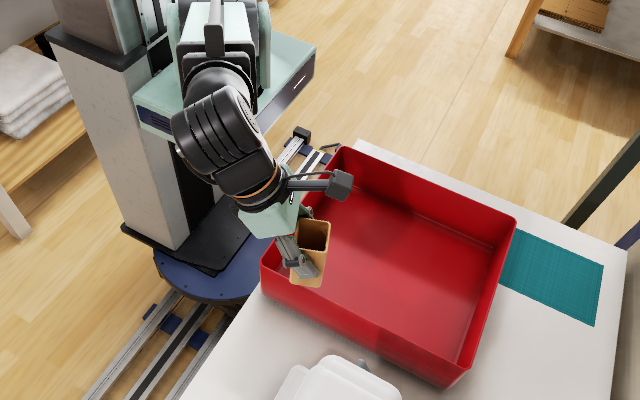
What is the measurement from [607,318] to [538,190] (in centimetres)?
126.6

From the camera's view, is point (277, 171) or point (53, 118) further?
point (53, 118)

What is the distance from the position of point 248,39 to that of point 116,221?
1331 mm

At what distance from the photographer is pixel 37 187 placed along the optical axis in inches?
71.02

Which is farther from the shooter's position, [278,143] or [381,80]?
[381,80]

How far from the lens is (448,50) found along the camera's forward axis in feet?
8.427

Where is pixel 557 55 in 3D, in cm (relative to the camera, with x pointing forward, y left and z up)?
(262.4, -130.5, 79.4)

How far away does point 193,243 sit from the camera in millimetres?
1414

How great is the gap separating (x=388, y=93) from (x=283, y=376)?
180.7 centimetres

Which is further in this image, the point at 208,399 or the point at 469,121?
the point at 469,121

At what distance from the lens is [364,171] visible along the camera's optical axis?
919mm

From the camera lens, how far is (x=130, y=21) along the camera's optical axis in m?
0.872

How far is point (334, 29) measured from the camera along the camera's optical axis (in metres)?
2.603

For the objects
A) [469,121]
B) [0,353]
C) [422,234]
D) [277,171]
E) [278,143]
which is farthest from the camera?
[469,121]

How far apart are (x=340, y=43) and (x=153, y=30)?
1.722 m

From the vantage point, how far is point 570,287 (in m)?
0.863

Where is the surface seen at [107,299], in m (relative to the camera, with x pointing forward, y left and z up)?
(1.556, 0.692, -0.324)

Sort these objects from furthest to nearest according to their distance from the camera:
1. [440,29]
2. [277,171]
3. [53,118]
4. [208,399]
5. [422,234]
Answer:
[440,29] > [53,118] > [422,234] > [208,399] > [277,171]

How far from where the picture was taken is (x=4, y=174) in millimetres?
1557

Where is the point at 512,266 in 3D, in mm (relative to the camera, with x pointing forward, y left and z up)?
(880, -355, -123)

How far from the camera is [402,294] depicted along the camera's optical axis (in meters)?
0.823

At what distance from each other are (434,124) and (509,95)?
1.582 feet

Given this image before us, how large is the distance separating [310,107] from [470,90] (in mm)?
819
